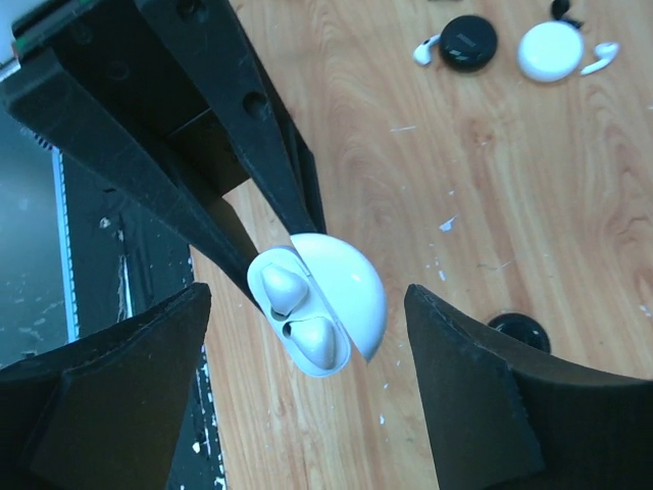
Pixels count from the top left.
Suppose a tracker confused the two and placed the white earbud at [606, 51] at the black puck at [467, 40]'s location. In the image, is its error toward the right or left? Left.
If a hook dragged the black puck horizontally until it reached the nearer side edge of the picture, would it move left or right? Right.
As the wrist camera sees it, which direction, left or right, takes the gripper away from contact with the white earbud at [606, 51]? Left.
